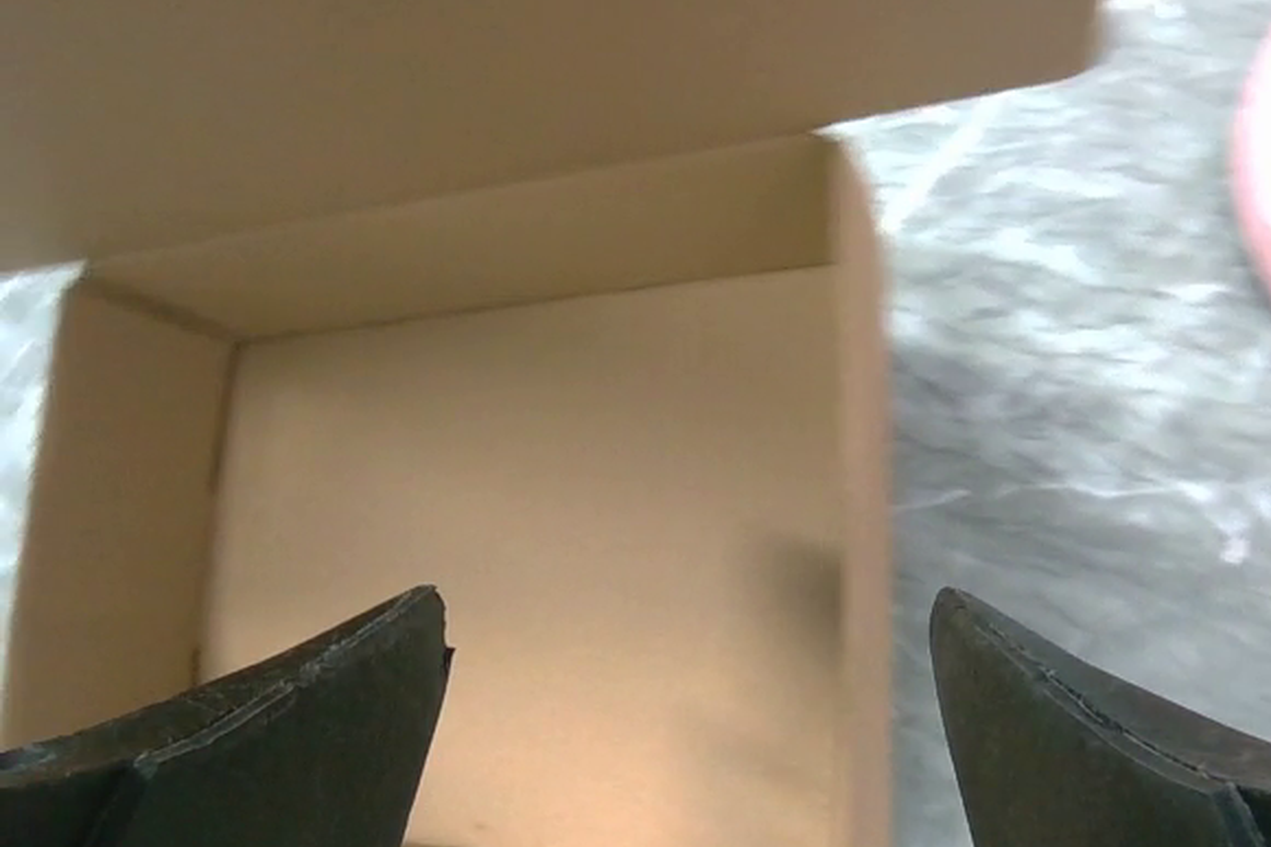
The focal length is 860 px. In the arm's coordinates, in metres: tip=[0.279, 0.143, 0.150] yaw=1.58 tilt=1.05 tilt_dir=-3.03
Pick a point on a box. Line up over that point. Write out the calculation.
Box: at (477, 289)
Spot straight below the gripper: (780, 629)
Error right in the image: about -0.100 m
Error up in the image: about 0.114 m
Image right, in the arm's axes = (cos(yaw), sin(yaw)) = (cos(1.58), sin(1.58)) = (-0.009, 1.000)
Image up, in the arm's axes = (-sin(yaw), cos(yaw)) = (-1.000, -0.009)
Move = error right * image right + error up * image up = -0.100 * (-0.009, 1.000) + 0.114 * (-1.000, -0.009) = (-0.113, -0.101) m
New position = tip + move = (0.279, 0.143) + (-0.113, -0.101) = (0.166, 0.042) m
Length of the move = sqrt((-0.113)^2 + (-0.101)^2) = 0.152 m
Lined up already (within 0.02 m)? 0.152 >= 0.02, so no
